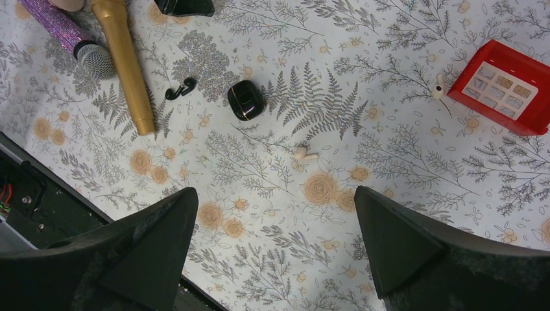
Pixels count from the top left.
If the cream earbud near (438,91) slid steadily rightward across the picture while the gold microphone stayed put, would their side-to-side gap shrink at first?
No
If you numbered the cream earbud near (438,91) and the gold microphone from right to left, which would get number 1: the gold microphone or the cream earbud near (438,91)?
The cream earbud
